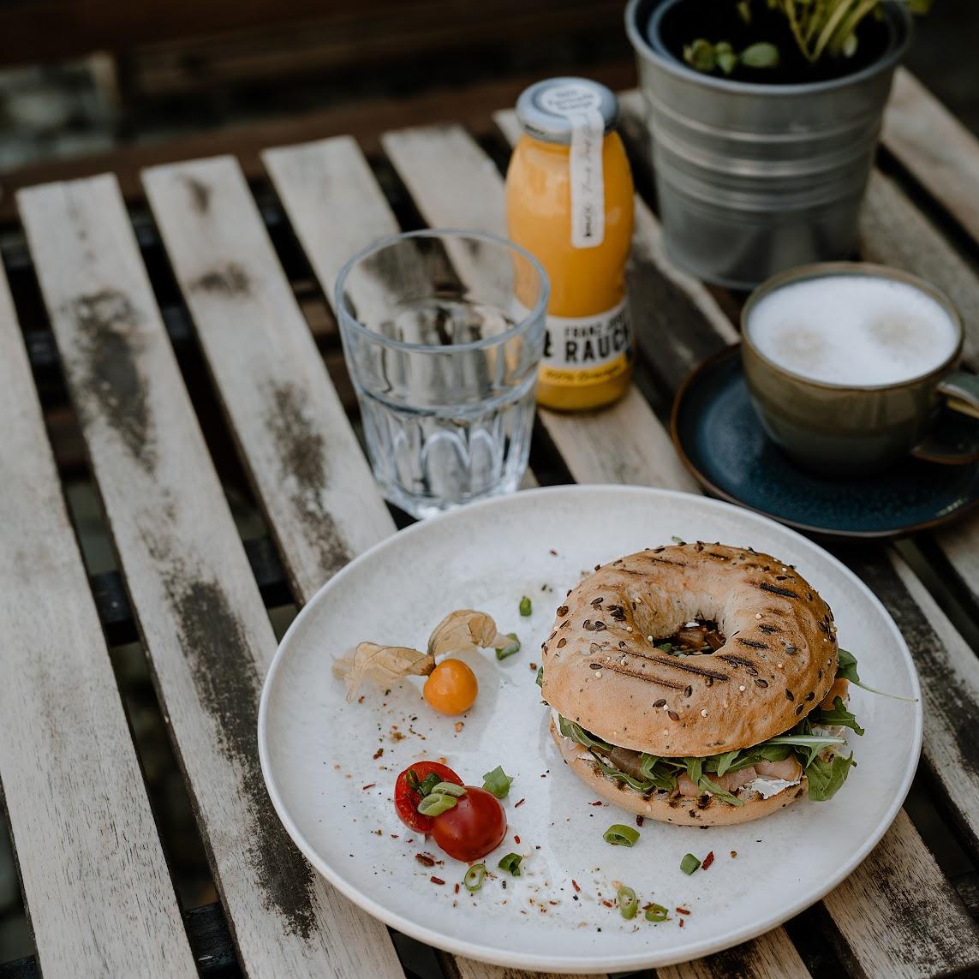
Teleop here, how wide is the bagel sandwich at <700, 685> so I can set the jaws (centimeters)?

12

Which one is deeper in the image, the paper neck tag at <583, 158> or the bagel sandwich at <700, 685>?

paper neck tag

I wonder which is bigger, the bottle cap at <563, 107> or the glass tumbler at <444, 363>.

glass tumbler

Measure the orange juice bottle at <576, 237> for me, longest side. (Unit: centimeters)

14

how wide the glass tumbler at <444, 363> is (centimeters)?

9

